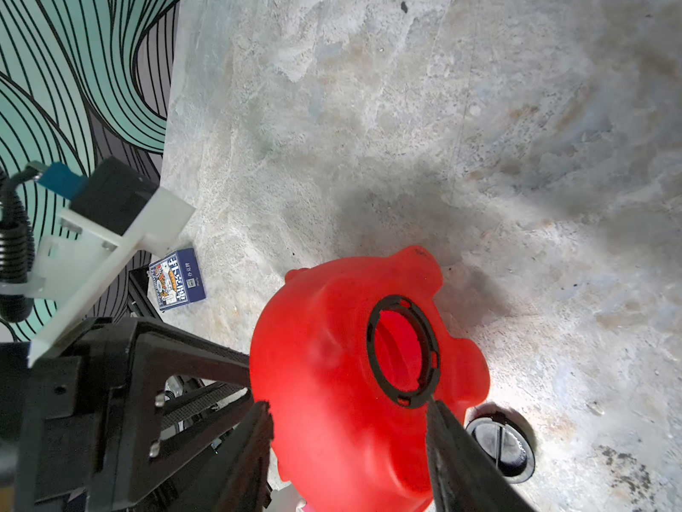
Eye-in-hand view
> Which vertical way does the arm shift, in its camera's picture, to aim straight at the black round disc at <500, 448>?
As shown by the wrist cam, the gripper reaches the black round disc at <500, 448> in aim by moving down.
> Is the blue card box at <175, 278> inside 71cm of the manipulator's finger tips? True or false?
true
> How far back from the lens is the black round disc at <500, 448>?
From the lens, the black round disc at <500, 448> is about 16.4cm away.
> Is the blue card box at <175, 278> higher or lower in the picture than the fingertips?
The blue card box at <175, 278> is higher in the picture.
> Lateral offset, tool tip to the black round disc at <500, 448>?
The left-right offset of the black round disc at <500, 448> with respect to the end effector is 9.0cm right.
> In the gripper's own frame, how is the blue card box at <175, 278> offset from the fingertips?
Using the gripper's own axes, the move from the fingertips to the blue card box at <175, 278> is 20.2cm left, 9.3cm down and 23.2cm forward.
